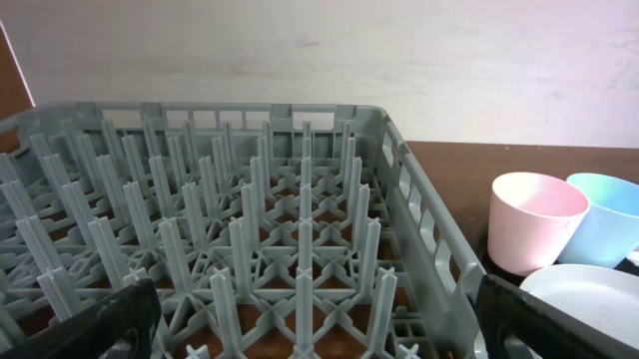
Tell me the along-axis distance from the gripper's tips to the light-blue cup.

Approximately 17.8 centimeters

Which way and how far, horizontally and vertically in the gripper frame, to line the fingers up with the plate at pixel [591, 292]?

Right by 25.4 centimeters; down by 15.4 centimeters

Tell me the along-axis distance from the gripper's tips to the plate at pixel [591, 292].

Approximately 15.3 centimeters

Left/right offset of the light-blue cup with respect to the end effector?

Right by 26.9 centimeters

